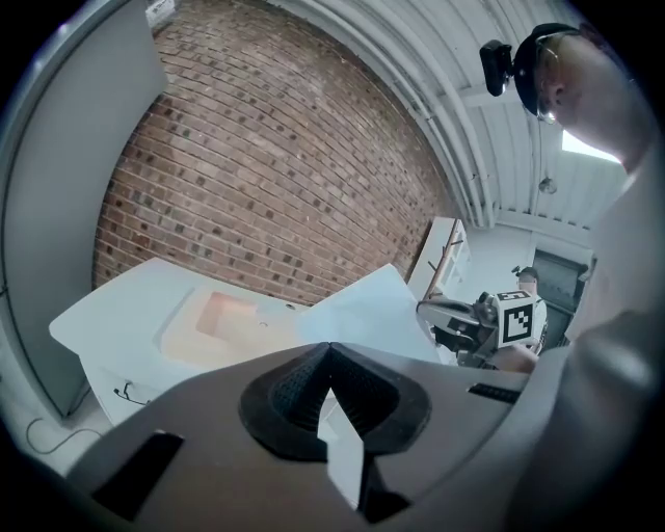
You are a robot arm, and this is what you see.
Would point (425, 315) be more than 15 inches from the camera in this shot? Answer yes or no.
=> no
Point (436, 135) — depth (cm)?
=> approximately 105.3 centimeters
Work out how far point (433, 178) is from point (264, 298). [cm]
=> approximately 189.9 centimeters
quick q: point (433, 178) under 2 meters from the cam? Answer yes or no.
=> yes
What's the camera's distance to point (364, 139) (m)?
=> approximately 0.867 meters
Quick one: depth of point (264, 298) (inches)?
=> approximately 30.9 inches
